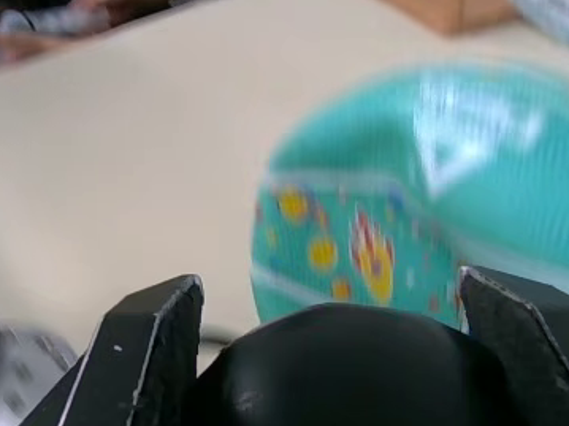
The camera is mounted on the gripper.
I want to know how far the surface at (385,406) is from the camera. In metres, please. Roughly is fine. Its depth is about 0.07 m.
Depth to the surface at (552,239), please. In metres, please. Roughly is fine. Looks like 0.18 m.
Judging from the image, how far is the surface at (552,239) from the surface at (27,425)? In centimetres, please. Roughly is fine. That's roughly 16 cm.
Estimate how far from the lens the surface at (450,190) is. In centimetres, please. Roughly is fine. Roughly 20 cm.
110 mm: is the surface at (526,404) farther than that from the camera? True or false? false
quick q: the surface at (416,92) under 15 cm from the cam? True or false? false
